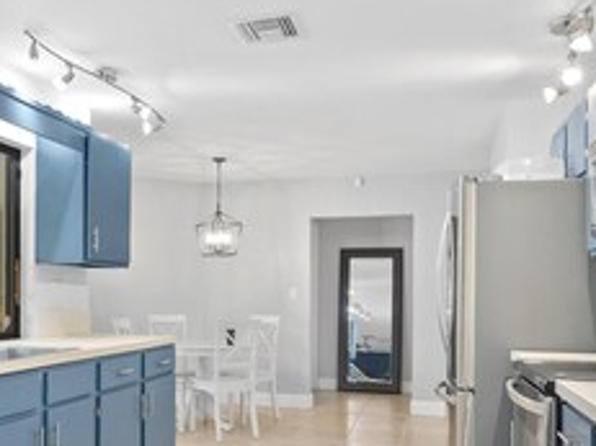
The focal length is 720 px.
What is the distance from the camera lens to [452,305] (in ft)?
13.2

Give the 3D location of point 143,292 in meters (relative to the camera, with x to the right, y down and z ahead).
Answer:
(-1.79, 0.81, 8.03)

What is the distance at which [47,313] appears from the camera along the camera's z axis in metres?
4.20

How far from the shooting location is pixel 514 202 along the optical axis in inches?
148

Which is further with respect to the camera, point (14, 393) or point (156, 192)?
point (156, 192)

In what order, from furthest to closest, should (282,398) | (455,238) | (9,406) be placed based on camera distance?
(282,398)
(455,238)
(9,406)

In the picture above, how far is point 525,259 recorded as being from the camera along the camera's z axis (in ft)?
12.2

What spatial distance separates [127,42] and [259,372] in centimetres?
422

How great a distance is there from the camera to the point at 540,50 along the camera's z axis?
13.5ft

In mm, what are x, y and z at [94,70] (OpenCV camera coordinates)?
(-1226, -884, 4298)

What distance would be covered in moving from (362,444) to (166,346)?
227 cm

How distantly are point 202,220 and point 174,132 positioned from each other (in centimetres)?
249

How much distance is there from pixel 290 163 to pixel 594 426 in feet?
18.6

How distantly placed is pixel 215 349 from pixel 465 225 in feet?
9.58

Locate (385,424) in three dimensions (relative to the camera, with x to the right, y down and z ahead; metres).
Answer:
(0.79, 1.91, 6.74)

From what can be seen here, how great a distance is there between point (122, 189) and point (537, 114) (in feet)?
9.27

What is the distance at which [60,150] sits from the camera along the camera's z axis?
425 centimetres

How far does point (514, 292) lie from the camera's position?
3686 millimetres

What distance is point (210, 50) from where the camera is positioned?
404 cm

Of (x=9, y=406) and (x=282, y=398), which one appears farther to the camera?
(x=282, y=398)

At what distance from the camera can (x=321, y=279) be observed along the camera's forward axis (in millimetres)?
9130

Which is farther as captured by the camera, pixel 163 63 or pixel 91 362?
pixel 163 63

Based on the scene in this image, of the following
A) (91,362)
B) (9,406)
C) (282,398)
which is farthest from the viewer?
(282,398)
